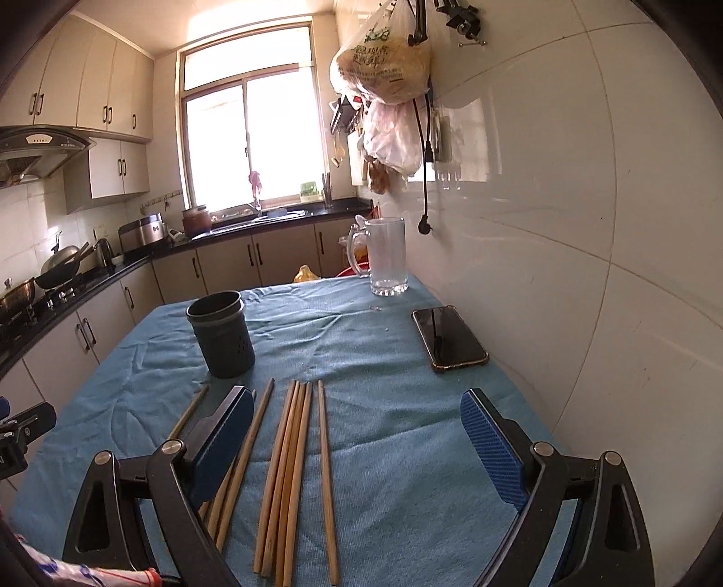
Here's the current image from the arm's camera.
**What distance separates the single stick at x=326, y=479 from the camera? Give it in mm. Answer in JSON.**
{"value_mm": 208}

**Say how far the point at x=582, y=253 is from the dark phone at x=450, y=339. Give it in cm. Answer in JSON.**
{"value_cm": 22.7}

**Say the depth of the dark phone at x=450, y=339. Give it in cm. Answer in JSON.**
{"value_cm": 38.0}

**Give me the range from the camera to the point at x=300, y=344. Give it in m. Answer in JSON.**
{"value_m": 0.422}

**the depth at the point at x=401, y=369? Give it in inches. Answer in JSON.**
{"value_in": 13.6}

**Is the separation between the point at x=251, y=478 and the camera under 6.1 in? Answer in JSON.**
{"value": false}

